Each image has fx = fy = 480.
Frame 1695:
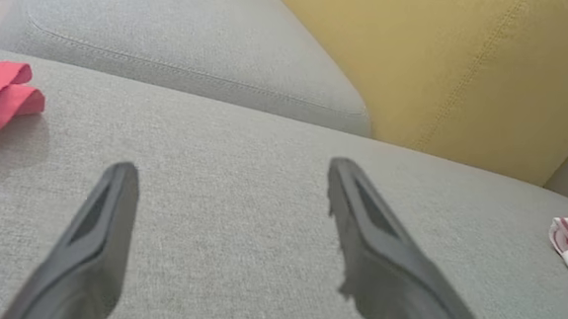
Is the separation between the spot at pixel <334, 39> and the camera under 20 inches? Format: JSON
{"result": false}
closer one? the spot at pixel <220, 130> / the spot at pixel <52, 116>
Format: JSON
{"result": "spot at pixel <52, 116>"}
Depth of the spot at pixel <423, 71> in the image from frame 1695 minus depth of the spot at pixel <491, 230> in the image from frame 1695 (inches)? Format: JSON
{"result_in": 11.9}
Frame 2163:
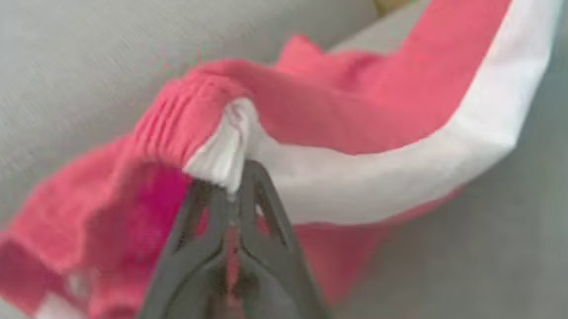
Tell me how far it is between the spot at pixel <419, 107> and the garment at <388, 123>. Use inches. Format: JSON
{"result_in": 1.3}
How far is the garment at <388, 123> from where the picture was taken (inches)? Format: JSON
{"result_in": 8.0}
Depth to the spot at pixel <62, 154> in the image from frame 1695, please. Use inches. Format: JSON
{"result_in": 11.7}
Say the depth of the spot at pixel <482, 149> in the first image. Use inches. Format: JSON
{"result_in": 30.7}
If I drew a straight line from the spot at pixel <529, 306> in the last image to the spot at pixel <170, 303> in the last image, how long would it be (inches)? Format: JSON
{"result_in": 6.2}
